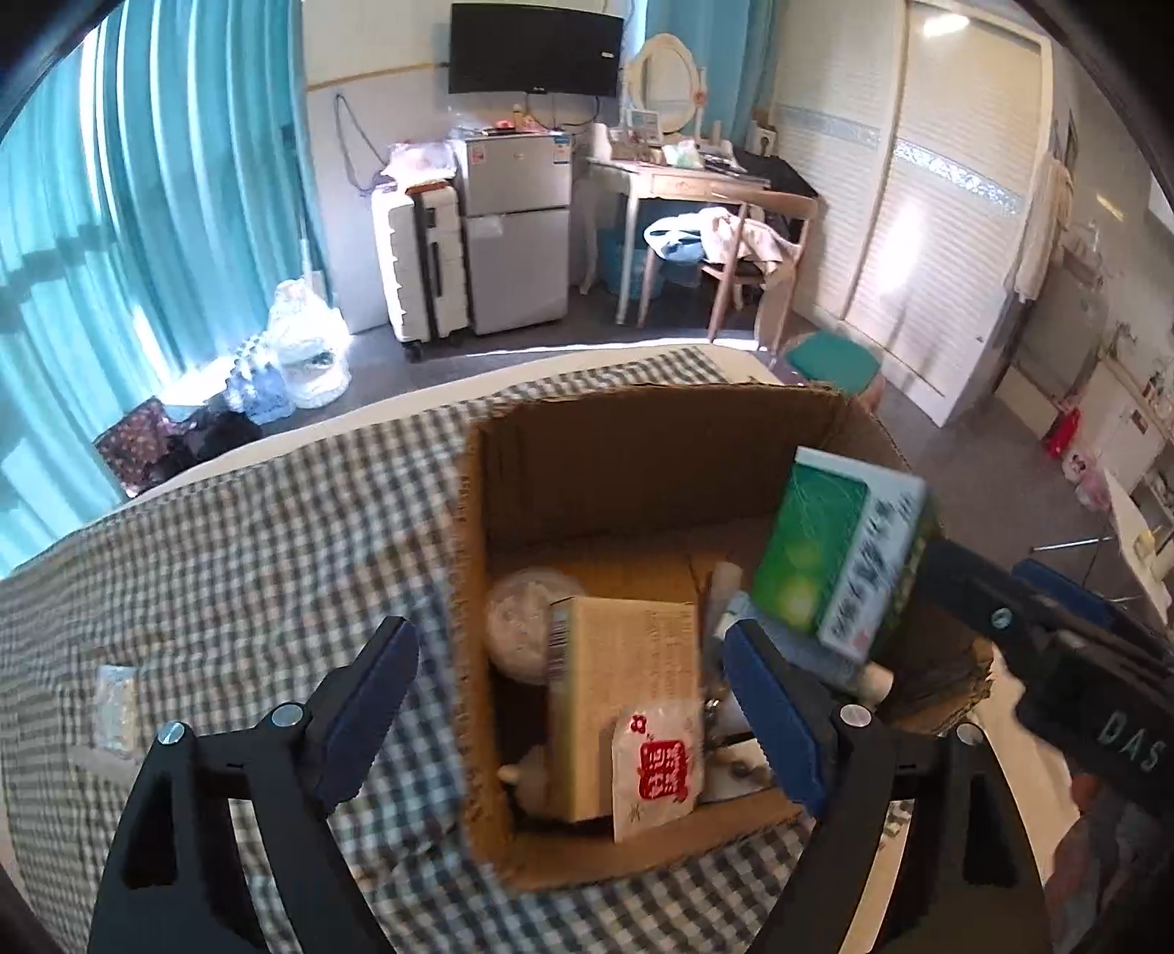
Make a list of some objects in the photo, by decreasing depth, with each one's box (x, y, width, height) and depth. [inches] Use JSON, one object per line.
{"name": "wooden chair", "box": [638, 183, 181, 175], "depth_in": 51.3}
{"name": "silver refrigerator", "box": [453, 133, 119, 202], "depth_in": 51.0}
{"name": "white suitcase", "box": [371, 188, 97, 172], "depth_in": 50.9}
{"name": "green stool", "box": [783, 331, 100, 81], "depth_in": 33.9}
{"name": "open cardboard box", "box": [451, 385, 540, 505], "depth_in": 12.9}
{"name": "round plastic container", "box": [486, 568, 98, 117], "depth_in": 9.6}
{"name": "beige carton", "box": [547, 597, 153, 226], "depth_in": 7.7}
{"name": "grey-blue tube", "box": [718, 591, 175, 114], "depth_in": 7.7}
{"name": "white packet with red print", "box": [612, 701, 92, 141], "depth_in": 7.2}

